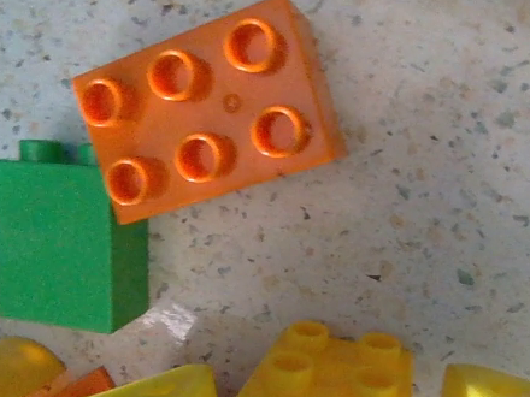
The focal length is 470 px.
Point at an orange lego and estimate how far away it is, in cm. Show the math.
Pixel: (216, 111)
Edges: (183, 34), (234, 189)
Size in the image = √((234 − 183)² + (189 − 34)²) = 163 px
Physical size ≈ 3.1 cm
Depth = focal length × physical size / size in the image = 470 × 3.1 / 163 = 8.9 cm
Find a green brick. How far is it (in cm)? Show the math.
Pixel: (71, 268)
Edges: (68, 161), (68, 326)
Size in the image = 326 − 161 = 165 px
Physical size ≈ 3.8 cm
Depth = focal length × physical size / size in the image = 470 × 3.8 / 165 = 10.8 cm
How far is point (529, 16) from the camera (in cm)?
9.4
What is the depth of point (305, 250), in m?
0.111
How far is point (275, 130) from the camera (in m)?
0.087
